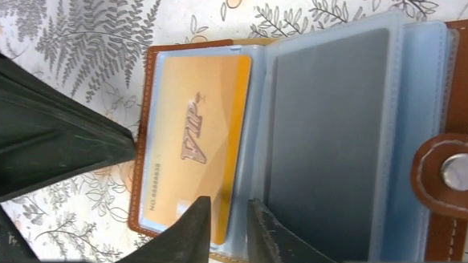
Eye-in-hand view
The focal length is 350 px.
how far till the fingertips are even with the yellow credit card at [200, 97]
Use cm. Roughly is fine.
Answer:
5
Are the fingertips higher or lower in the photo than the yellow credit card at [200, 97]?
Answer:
lower
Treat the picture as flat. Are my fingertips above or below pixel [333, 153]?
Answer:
below
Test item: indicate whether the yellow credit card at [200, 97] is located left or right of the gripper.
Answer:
left
